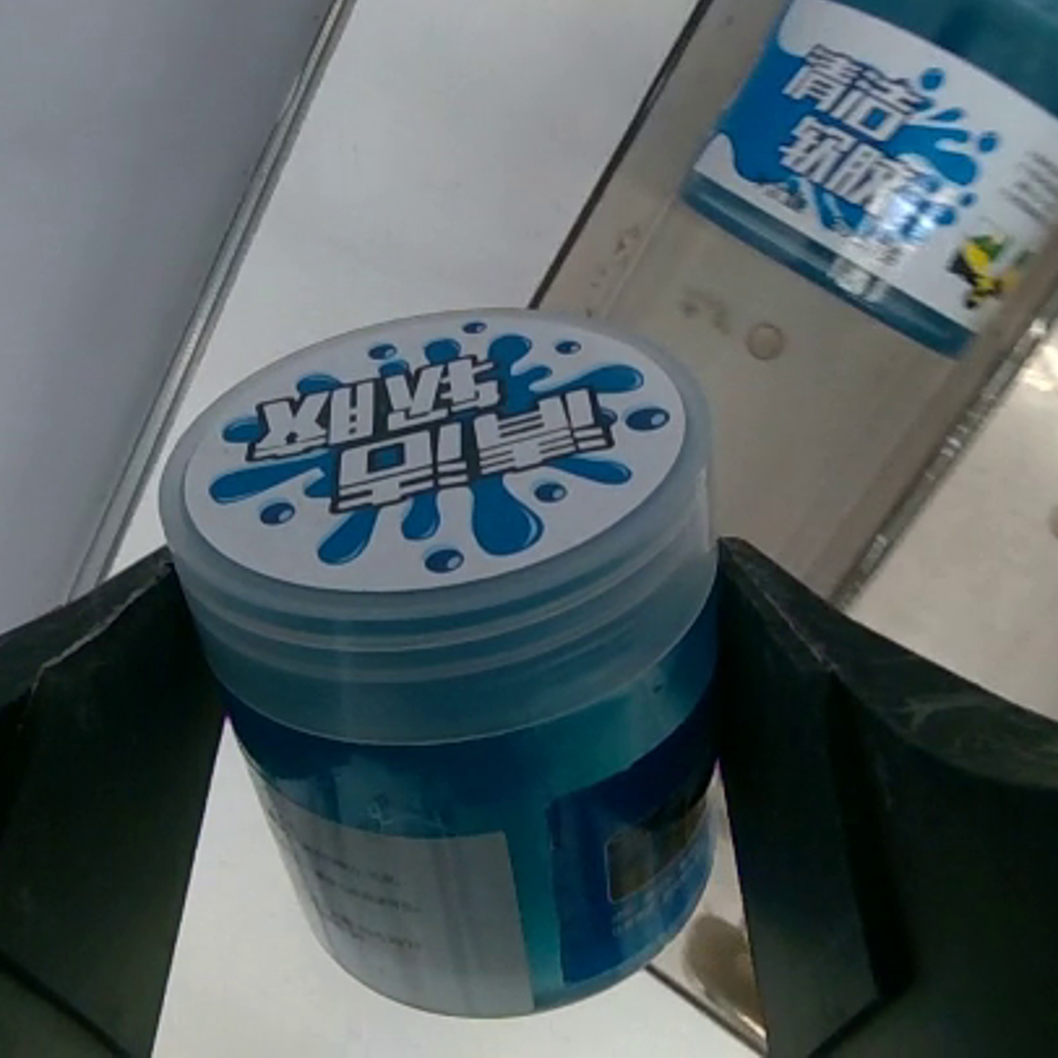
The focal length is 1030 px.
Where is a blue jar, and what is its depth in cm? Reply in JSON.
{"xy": [439, 530], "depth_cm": 9.5}
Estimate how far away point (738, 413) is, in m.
0.25
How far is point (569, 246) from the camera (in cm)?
25.5
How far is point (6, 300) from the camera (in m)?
0.27
